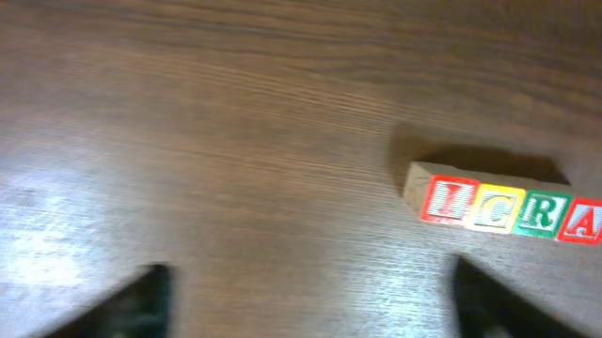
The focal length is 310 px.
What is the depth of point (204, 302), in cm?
22.7
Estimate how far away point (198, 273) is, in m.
0.22
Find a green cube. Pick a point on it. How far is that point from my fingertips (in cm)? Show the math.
Where the fingertips would meet: at (298, 277), depth ≈ 9.5 cm
Green cube: at (546, 205), depth ≈ 18.5 cm
Ahead = object depth − fingertip depth = 18.5 − 9.5 = 9.0 cm
Right of the fingertips ≈ 15.2 cm
Down from the fingertips ≈ -1.2 cm
Straight-line distance = √(ahead² + right² + down²) = √(9.0² + 15.2² + (-1.2)²) = 17.7 cm
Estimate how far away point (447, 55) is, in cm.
18.6
